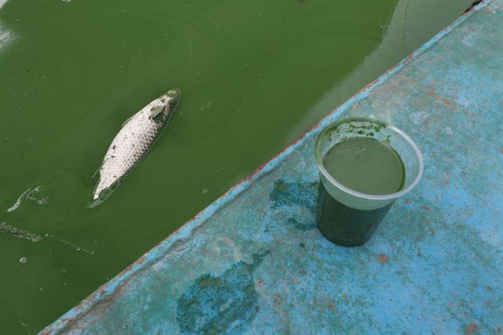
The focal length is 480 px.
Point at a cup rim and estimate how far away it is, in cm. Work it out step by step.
Pixel: (354, 191)
Edge pixels: (314, 145), (421, 176)
Size in pixels = sqrt((421 - 314)^2 + (176 - 145)^2) = 111 px
True size ≈ 8.7 cm
Depth = focal length * true size / size in pixels = 480 * 8.7 / 111 = 37.6 cm
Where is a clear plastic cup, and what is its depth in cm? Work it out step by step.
Pixel: (352, 204)
Edge pixels: (336, 243), (383, 123)
Size in pixels = sqrt((383 - 336)^2 + (243 - 123)^2) = 129 px
True size ≈ 10.8 cm
Depth = focal length * true size / size in pixels = 480 * 10.8 / 129 = 40.2 cm
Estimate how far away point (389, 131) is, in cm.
40.6
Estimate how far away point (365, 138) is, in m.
0.417
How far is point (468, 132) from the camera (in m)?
0.523
